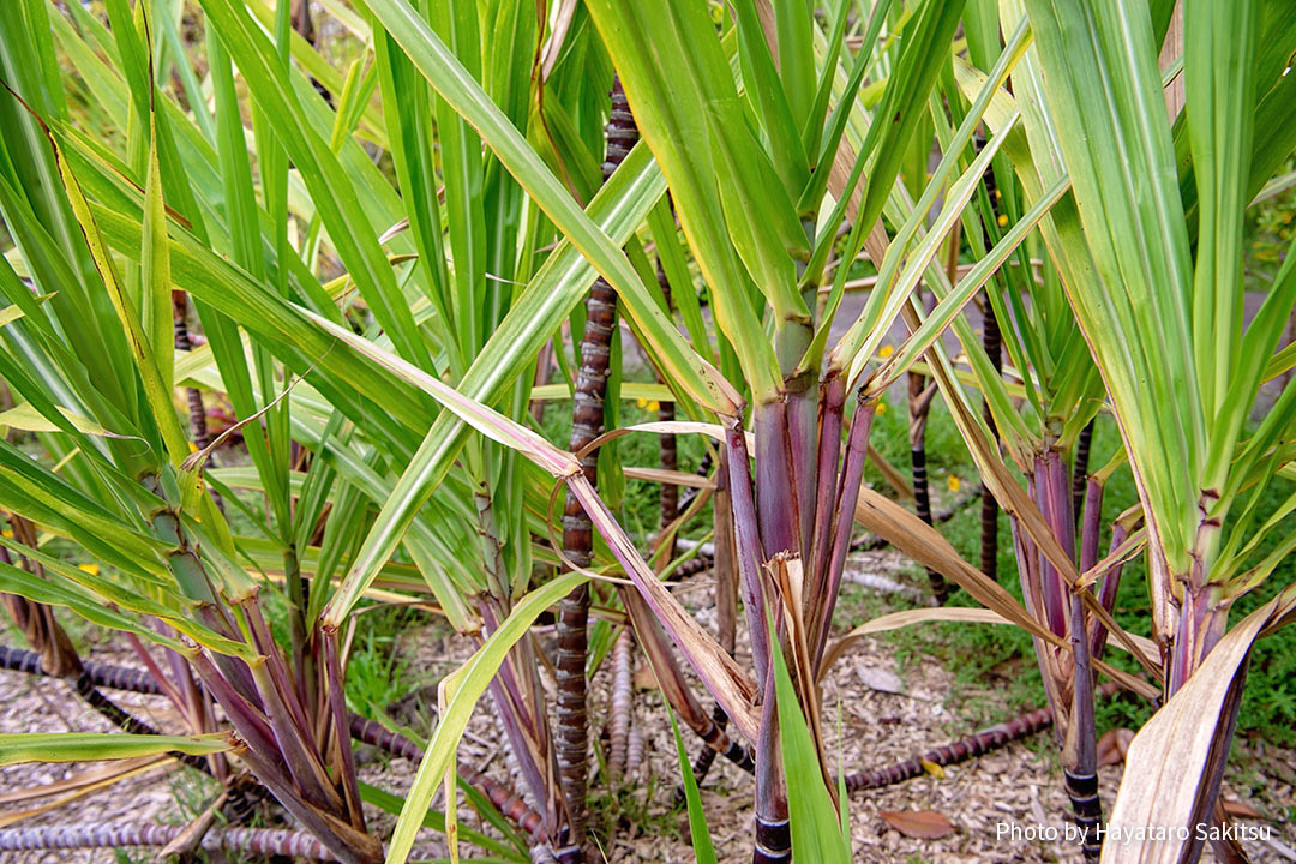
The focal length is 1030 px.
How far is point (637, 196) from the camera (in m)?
0.690
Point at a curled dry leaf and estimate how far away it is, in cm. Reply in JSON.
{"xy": [919, 822], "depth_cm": 107.3}
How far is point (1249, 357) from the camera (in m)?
0.558
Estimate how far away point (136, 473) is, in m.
0.682
